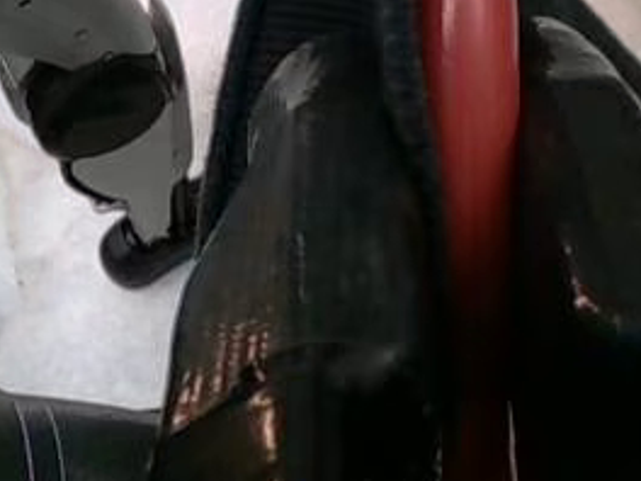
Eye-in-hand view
Range to the surface at 44,440, in centimetres? A rough figure will do. Say it as you would aloud.
Answer: thirty-three centimetres
Range to the surface at 52,467, in centimetres? A rough figure will do. Say it as you would aloud.
Answer: thirty-two centimetres
Range to the surface at 185,117, in centimetres? A rough figure will do. Say it as you would aloud.
Answer: sixty-four centimetres
Range to the surface at 477,163, in centimetres? A rough figure will do. Say it as you would aloud.
Answer: seven centimetres
Range to the surface at 423,178, in centimetres? A rough figure will do. Say it as you would aloud.
Answer: seven centimetres
Range to the surface at 108,10, in centimetres? A rough figure will do. Say it as you would aloud.
Answer: forty-eight centimetres
